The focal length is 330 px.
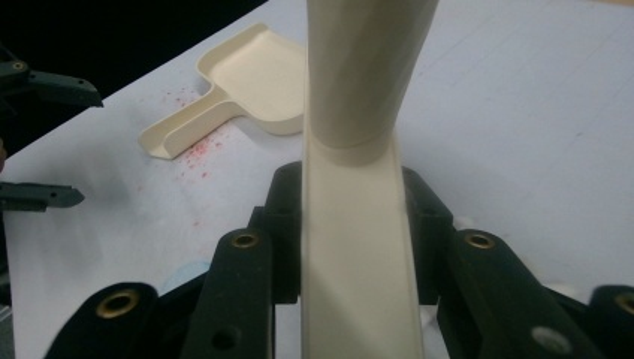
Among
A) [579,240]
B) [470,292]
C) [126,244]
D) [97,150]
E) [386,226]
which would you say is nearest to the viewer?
[470,292]

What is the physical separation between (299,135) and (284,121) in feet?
0.062

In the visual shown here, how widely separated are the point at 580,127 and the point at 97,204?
0.355 metres

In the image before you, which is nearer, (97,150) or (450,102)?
(450,102)

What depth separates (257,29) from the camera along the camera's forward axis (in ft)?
1.204

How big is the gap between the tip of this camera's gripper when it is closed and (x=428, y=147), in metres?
0.131

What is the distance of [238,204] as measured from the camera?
0.229 m

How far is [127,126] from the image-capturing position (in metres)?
0.327

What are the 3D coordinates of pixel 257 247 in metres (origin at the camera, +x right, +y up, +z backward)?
(-0.013, -0.015, -0.070)

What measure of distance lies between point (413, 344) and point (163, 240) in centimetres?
20.3

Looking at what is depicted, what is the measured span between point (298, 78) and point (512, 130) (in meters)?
0.184

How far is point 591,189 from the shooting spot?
17.7 centimetres

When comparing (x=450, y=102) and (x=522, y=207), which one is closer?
(x=522, y=207)

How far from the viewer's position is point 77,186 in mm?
287

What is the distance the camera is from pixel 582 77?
22.7 cm

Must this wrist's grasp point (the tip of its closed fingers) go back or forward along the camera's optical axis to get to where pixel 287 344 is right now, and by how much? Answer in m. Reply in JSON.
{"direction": "forward", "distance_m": 0.051}

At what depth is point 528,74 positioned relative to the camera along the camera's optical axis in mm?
241

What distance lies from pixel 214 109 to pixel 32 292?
7.25 inches

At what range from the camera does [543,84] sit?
0.232 m

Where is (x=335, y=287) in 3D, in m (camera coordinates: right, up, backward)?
(0.004, -0.025, -0.074)

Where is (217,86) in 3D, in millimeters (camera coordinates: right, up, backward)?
(-96, 91, -317)

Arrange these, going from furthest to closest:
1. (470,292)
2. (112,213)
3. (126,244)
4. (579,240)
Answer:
(112,213) > (126,244) > (579,240) > (470,292)

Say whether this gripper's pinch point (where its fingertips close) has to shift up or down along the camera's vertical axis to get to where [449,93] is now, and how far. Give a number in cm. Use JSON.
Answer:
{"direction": "up", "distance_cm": 7.2}

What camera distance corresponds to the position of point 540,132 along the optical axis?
0.679 ft

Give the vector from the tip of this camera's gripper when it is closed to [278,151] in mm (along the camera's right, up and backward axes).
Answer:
(-38, 28, -140)

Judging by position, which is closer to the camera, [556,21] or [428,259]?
[428,259]

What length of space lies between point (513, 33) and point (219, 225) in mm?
286
